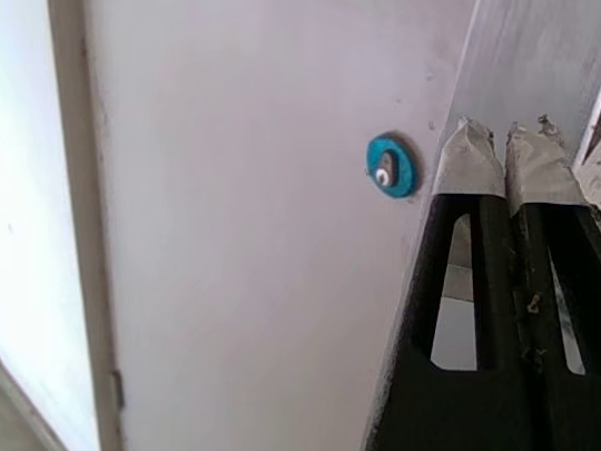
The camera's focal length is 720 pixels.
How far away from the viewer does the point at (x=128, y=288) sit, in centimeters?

108.0

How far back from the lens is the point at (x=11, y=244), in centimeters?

132.7

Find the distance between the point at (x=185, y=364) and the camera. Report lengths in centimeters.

100.6

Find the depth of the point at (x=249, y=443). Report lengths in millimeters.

928

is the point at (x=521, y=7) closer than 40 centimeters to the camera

Yes.

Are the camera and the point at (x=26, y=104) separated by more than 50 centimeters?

Yes.

